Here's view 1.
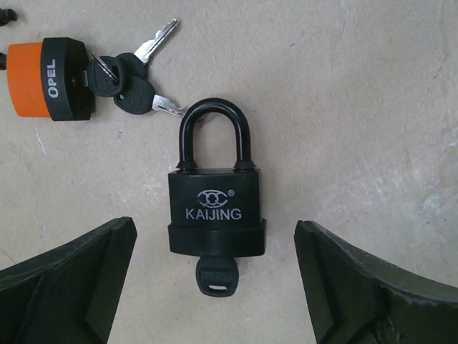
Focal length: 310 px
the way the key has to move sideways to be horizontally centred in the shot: right.
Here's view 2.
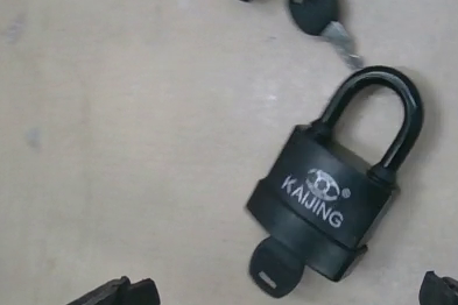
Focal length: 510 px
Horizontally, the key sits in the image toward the right.
